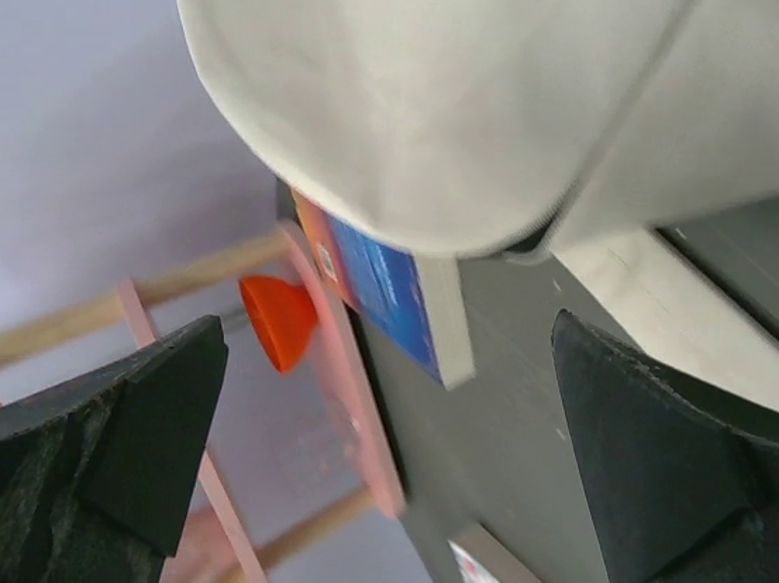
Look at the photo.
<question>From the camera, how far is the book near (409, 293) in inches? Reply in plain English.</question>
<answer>Approximately 13.6 inches.</answer>
